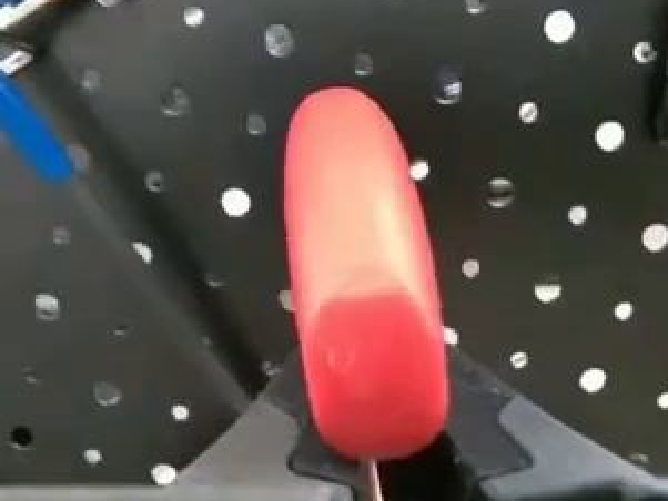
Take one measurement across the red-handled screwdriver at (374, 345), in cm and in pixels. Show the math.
True size ≈ 1.3 cm
Edge pixels: (302, 356), (441, 336)
Size in the image = √((441 - 302)² + (356 - 336)²) = 140 px
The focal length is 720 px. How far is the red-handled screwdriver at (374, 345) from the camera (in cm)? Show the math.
Distance from the camera = focal length × true size / size in the image = 720 × 1.3 / 140 = 6.7 cm
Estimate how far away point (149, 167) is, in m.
0.158
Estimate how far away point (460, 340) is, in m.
0.165
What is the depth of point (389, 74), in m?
0.149
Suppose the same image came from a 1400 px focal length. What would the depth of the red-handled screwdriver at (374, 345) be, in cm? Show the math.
Distance from the camera = focal length × true size / size in the image = 1400 × 1.3 / 140 = 13.0 cm
